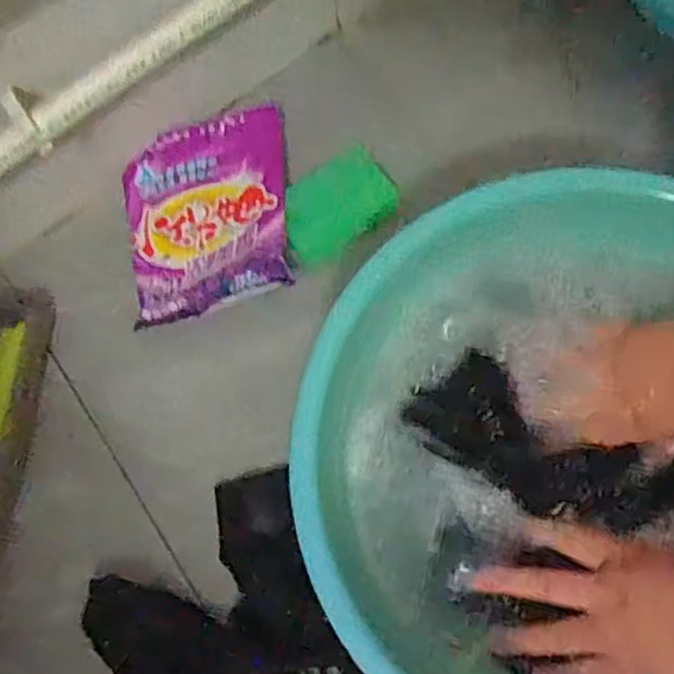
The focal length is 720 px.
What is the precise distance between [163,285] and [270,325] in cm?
10.3

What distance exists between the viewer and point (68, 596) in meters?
0.613

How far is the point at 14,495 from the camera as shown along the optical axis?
0.605 m

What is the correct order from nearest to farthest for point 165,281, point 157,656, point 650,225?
1. point 650,225
2. point 157,656
3. point 165,281

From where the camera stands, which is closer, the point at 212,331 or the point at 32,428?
the point at 32,428

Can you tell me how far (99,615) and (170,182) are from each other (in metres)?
0.389

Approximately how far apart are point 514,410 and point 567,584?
0.123 meters

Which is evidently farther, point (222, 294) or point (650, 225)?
point (222, 294)

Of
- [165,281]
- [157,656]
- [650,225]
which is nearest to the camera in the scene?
[650,225]

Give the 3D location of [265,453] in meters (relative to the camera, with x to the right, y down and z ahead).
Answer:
(-0.062, 0.101, 0.624)

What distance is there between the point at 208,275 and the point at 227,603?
281 millimetres

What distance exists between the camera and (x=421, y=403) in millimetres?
531

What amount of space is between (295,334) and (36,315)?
9.21 inches

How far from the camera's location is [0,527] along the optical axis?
600mm

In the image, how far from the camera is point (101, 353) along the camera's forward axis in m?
0.653

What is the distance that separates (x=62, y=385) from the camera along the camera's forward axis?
63.4cm

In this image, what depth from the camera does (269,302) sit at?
674mm

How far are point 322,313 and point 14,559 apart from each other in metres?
0.338

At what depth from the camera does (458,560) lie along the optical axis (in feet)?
1.655

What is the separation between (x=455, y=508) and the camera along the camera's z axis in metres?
0.509

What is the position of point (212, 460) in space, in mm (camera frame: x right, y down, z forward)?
(-108, 107, 621)

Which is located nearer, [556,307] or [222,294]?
[556,307]

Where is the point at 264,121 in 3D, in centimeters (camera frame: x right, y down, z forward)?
(-6.8, -20.2, 67.0)
